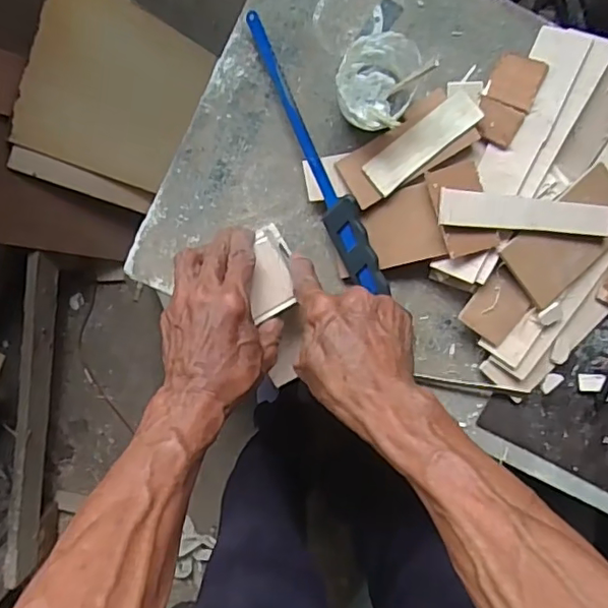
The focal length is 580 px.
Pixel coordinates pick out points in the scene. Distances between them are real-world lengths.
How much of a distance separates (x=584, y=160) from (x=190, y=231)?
13.02 inches

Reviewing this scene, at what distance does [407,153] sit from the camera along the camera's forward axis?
1.529 feet

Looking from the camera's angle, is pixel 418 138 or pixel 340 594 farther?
pixel 340 594

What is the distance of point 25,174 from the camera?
0.84 m

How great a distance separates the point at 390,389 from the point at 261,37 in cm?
30.0

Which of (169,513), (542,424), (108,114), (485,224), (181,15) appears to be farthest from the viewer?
(181,15)

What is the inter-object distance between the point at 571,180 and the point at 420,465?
27.5cm

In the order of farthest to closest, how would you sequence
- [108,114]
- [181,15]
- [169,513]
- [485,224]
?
1. [181,15]
2. [108,114]
3. [485,224]
4. [169,513]

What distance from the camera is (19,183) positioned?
84.2cm

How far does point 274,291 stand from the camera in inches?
18.13

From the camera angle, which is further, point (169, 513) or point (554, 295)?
point (554, 295)

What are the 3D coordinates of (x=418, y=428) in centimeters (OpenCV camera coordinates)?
(6.8, 7.4, 34.5)

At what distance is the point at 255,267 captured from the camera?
462 millimetres

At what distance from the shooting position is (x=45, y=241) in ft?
2.93

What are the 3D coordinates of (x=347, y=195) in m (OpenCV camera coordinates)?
(0.035, -0.088, 0.472)

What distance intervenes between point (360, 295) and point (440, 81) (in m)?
0.21

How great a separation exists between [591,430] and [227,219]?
0.37 m

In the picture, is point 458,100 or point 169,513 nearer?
point 169,513

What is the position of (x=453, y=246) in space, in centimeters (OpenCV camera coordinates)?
(11.9, -4.6, 45.9)

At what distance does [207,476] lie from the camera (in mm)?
1113

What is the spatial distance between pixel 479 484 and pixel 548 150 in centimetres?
28.0

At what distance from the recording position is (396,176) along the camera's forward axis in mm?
467

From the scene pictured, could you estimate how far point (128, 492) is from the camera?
0.33m
